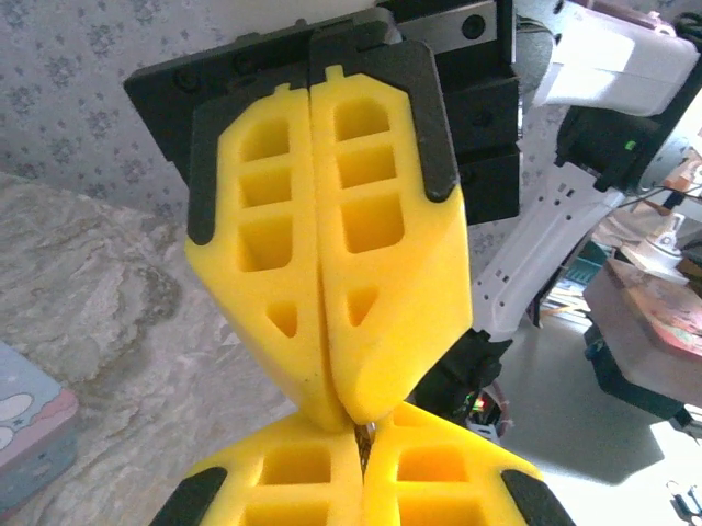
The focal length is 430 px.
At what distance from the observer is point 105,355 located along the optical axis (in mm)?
465

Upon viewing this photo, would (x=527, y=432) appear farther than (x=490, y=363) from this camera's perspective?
Yes

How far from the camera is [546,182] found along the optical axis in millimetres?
424

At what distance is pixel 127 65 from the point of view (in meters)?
0.646

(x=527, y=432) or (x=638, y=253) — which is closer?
(x=527, y=432)

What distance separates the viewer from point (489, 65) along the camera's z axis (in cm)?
11.6

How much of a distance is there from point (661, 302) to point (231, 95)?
805mm

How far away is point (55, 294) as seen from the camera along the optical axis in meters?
0.508

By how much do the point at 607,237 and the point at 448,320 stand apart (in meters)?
1.457

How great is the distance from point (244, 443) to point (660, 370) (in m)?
0.708

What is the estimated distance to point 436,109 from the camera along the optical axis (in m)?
0.080

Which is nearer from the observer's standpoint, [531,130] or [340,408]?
[340,408]

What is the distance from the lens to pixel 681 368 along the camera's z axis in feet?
1.948

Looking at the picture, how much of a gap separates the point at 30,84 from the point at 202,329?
1.611ft

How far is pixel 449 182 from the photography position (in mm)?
72

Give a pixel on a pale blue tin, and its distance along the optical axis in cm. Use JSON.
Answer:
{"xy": [27, 422], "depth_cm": 31.4}

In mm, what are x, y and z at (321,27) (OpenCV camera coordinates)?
(-8, -56, 101)

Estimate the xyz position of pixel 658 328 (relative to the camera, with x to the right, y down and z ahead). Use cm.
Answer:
(43.4, 9.3, 61.1)
